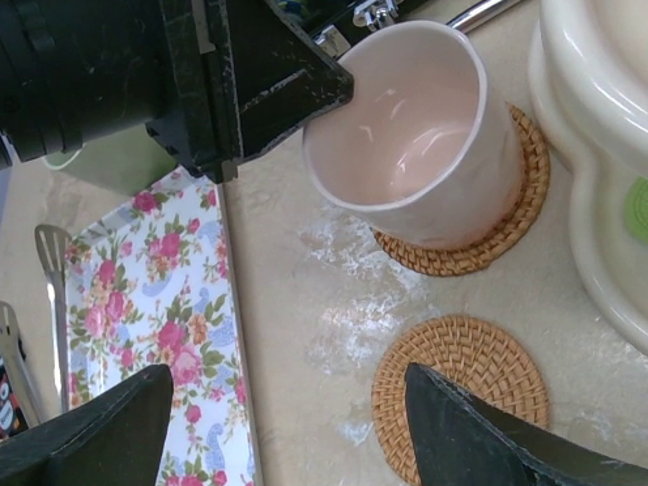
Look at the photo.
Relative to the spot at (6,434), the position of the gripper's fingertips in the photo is higher.
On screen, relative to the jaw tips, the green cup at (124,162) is higher.
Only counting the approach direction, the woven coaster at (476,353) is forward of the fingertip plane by 3.1 in.
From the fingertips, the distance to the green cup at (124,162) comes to 13.3 in.
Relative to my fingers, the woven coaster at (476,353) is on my right.
